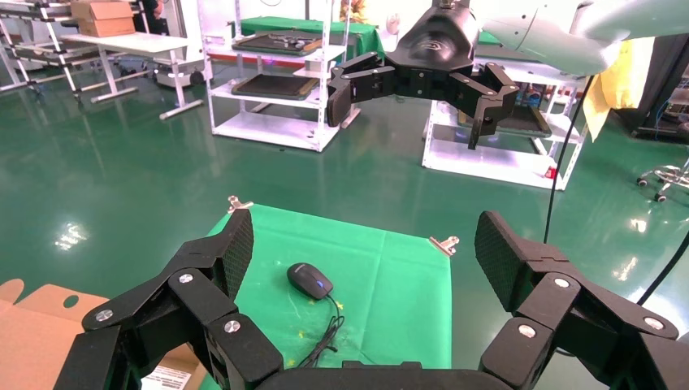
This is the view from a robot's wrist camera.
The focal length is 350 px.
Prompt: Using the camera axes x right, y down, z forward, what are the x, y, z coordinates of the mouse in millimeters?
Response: (-78, 163, 731)

